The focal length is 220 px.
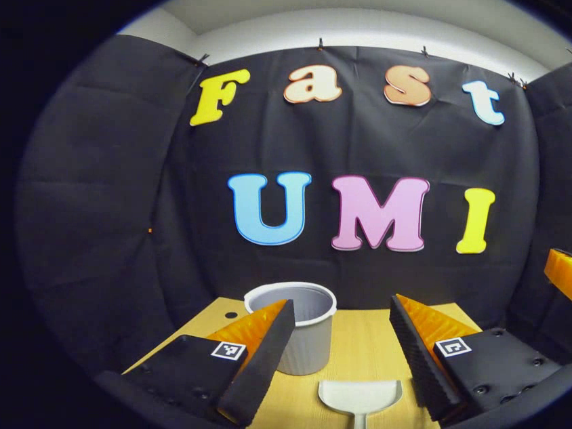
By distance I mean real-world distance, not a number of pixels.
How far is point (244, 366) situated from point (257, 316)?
4.6 cm

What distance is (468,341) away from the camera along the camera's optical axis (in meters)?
0.046

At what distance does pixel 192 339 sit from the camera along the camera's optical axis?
0.246 feet

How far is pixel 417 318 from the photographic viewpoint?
8.2 centimetres

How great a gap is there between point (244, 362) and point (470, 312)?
82.0 cm

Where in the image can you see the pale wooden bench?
(371, 342)

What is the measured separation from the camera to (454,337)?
56mm

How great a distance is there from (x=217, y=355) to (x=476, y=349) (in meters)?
0.100

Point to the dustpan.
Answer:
(358, 397)

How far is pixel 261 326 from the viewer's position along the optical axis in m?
0.097

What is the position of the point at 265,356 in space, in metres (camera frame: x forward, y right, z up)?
(0.074, -0.014, -0.069)

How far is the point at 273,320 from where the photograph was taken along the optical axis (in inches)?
4.09

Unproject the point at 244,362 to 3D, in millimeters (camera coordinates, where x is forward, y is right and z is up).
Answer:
(65, -21, -65)

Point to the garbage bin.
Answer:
(300,333)

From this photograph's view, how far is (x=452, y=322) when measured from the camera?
67 mm

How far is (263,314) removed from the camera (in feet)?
0.369
